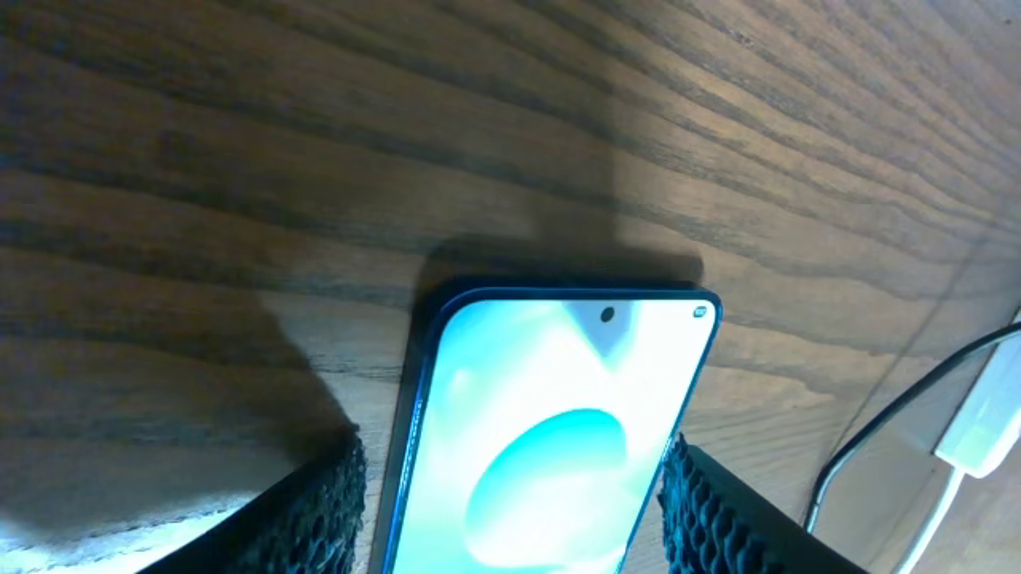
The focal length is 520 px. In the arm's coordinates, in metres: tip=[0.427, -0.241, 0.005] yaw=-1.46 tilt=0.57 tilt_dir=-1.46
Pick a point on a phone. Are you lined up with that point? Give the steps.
Phone: at (559, 373)
Spot straight below the gripper: (486, 443)
Offset right in the picture ≈ 0.016 m
Offset up in the picture ≈ 0.010 m
Picture right, in the arm's axes = (cos(yaw), sin(yaw)) = (cos(-1.46), sin(-1.46)) = (0.111, -0.994)
Picture up, in the arm's axes = (-sin(yaw), cos(yaw)) = (0.994, 0.111)
Move = offset right × picture right + offset up × picture up = 0.016 × (0.111, -0.994) + 0.010 × (0.994, 0.111) = (0.012, -0.015) m
Goal = tip + move = (0.427, -0.241) + (0.012, -0.015) = (0.439, -0.256) m
Length of the move = √(0.012² + (-0.015)²) = 0.019 m
Lined up (within 0.02 m)? 0.019 < 0.02, so yes
